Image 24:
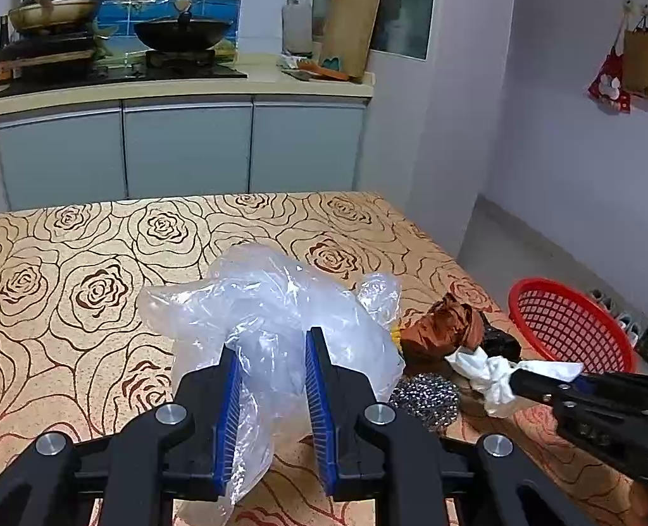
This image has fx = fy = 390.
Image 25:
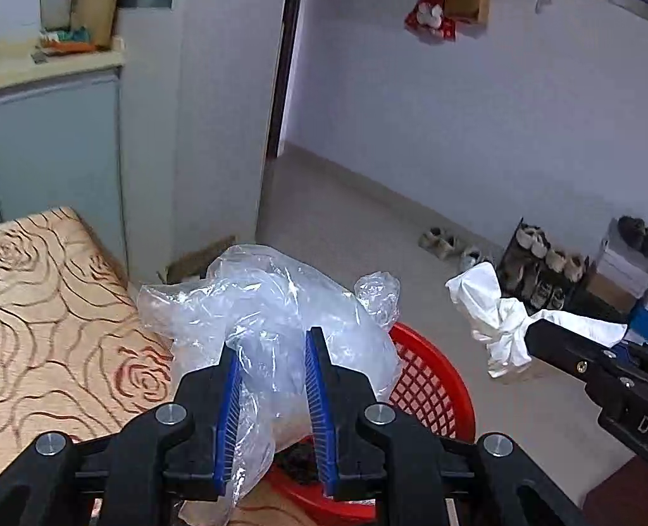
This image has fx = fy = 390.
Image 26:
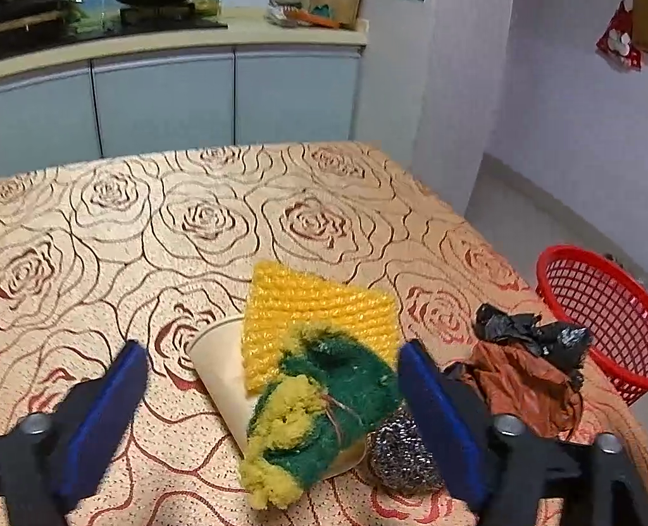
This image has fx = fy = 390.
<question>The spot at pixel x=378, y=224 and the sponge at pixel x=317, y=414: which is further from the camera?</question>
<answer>The spot at pixel x=378, y=224.</answer>
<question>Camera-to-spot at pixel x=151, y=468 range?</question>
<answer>16.3 cm.</answer>
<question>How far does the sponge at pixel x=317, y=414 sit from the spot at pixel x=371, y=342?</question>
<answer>5.8 cm.</answer>
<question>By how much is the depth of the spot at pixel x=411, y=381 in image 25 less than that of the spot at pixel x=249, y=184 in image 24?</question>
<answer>77.8 cm.</answer>
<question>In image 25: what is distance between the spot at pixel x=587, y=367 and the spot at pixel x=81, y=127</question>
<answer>107.6 cm.</answer>
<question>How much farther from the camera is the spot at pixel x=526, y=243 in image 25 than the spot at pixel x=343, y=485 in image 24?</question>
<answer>150.2 cm.</answer>
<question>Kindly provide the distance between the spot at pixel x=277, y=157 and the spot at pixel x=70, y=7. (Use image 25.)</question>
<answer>160.3 cm.</answer>
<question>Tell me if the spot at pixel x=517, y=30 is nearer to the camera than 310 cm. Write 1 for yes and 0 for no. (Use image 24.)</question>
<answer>1</answer>
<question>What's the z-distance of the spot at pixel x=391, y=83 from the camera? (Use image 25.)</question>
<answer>185.9 cm.</answer>
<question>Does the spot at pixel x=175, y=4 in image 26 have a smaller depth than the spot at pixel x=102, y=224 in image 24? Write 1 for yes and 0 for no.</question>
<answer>0</answer>
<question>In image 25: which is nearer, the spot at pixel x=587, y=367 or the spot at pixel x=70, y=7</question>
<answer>The spot at pixel x=587, y=367.</answer>
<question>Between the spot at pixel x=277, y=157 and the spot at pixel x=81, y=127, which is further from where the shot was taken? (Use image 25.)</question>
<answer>The spot at pixel x=277, y=157.</answer>
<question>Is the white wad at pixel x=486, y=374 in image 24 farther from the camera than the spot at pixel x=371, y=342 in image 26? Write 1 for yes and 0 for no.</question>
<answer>1</answer>
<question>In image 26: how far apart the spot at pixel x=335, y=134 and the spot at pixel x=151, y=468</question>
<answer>111.6 cm.</answer>
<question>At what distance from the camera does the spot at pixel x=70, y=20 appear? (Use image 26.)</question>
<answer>95.2 cm.</answer>
